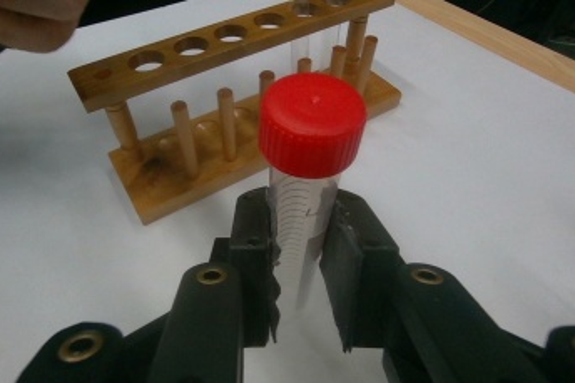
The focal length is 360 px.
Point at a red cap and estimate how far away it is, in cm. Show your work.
Pixel: (313, 107)
Opposite edges: (312, 74), (312, 178)
Size in the image = 178 - 74 = 104 px
Real size ~ 1.8 cm
Distance from the camera = focal length * real size / size in the image = 360 * 1.8 / 104 = 6.2 cm
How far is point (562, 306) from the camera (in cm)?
20.8
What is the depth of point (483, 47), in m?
0.42
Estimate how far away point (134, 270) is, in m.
0.23
